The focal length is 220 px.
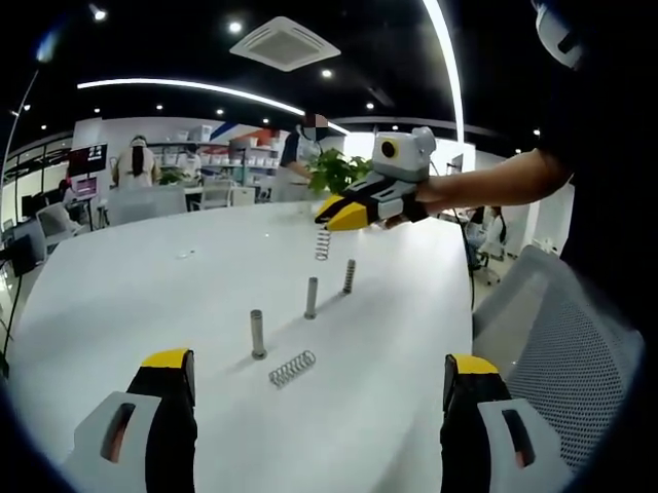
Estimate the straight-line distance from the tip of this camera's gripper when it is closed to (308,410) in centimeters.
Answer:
8.9

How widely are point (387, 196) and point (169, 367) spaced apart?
257 mm

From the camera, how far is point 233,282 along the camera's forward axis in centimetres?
35.4

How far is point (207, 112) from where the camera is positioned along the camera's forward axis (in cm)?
348.2

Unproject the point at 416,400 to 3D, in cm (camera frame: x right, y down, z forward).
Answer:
(8.9, 14.3, 16.3)

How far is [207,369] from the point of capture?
0.175 m

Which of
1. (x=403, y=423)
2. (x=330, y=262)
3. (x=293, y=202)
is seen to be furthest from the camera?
(x=293, y=202)

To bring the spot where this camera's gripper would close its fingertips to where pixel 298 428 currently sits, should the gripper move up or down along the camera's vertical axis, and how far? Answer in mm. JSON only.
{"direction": "down", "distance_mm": 84}

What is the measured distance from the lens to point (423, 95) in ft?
9.748

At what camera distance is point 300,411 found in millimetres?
151

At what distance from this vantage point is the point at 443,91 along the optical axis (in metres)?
2.616

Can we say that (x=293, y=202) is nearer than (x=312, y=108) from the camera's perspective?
Yes

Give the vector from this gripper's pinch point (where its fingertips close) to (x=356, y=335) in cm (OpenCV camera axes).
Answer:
(3.5, 4.6, 14.6)

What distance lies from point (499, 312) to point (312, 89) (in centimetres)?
477.5

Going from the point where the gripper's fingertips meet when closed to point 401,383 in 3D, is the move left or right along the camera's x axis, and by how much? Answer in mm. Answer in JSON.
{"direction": "right", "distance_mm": 75}

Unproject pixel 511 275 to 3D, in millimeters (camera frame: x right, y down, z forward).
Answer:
(319, 38, 271)

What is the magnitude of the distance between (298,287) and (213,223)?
22.98 inches

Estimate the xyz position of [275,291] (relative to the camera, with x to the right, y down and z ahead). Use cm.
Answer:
(-8.4, 6.2, 34.8)

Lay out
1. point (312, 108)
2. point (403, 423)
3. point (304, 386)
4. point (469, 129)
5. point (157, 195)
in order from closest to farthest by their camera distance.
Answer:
point (403, 423)
point (304, 386)
point (157, 195)
point (469, 129)
point (312, 108)

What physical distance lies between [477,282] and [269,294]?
3.030 metres

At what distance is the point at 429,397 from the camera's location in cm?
16.3

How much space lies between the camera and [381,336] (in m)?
0.262

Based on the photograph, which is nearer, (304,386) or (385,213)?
(304,386)

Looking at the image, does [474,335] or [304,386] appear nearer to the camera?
[304,386]

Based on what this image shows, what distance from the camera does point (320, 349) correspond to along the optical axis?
0.760 feet

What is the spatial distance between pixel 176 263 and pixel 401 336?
45.7 centimetres

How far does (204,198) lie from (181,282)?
2.631 m
